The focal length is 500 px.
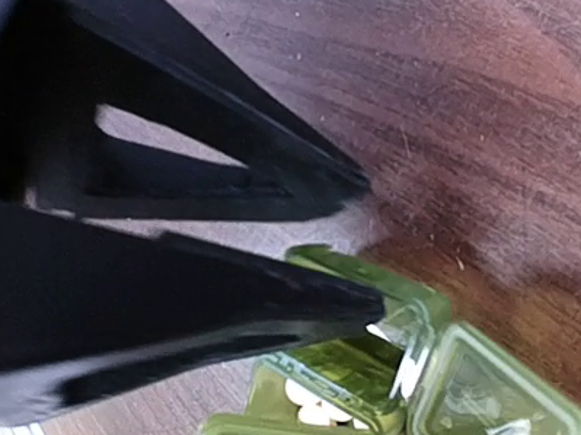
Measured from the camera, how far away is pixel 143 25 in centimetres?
7.5

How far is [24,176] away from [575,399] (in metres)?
0.134

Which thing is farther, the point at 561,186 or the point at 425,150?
the point at 425,150

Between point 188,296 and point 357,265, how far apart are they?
0.058 meters

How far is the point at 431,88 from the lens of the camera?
119mm

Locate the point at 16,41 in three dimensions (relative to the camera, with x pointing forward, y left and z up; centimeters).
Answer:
(6.8, 4.4, 2.9)

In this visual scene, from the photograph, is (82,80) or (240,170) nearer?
(82,80)

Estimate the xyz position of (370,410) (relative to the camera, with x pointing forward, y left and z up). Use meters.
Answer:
(0.098, -0.017, -0.041)

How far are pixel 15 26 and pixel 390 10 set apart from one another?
9.8 cm

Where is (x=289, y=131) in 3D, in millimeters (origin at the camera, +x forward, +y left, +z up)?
(93, 0, 16)

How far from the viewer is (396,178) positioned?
125mm

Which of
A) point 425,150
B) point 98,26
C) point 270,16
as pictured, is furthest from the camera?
point 270,16

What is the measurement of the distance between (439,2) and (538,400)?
0.099 meters

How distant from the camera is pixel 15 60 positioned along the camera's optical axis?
0.072 meters

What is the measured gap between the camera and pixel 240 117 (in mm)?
88

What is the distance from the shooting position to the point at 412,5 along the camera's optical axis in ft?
0.402

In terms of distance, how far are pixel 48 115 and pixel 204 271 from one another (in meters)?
0.049

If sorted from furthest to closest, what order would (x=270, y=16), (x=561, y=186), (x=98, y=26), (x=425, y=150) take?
(x=270, y=16) > (x=425, y=150) > (x=561, y=186) > (x=98, y=26)

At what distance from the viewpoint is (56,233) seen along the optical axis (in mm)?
51

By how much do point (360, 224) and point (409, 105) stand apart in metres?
0.034

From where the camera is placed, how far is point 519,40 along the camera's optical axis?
4.14 inches

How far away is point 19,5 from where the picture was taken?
0.063 m
